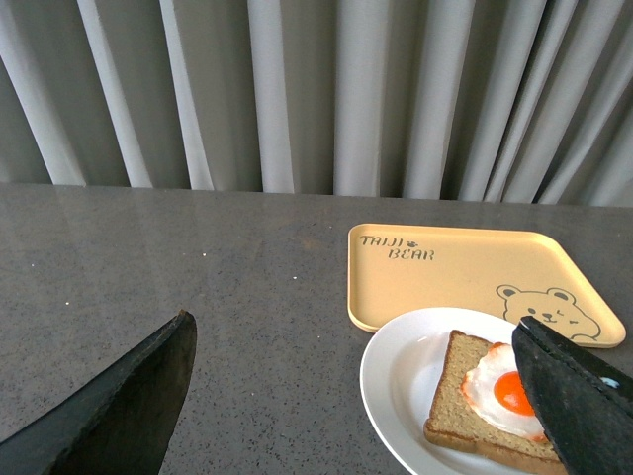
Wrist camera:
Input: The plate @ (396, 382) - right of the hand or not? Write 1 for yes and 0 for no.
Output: 1
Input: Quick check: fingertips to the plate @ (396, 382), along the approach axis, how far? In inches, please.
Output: Roughly 6.8 inches
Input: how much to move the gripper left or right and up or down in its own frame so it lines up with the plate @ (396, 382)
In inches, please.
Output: Right by 2.6 inches, down by 8.8 inches
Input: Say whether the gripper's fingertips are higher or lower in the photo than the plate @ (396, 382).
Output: Higher
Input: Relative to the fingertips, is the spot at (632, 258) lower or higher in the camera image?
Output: Higher
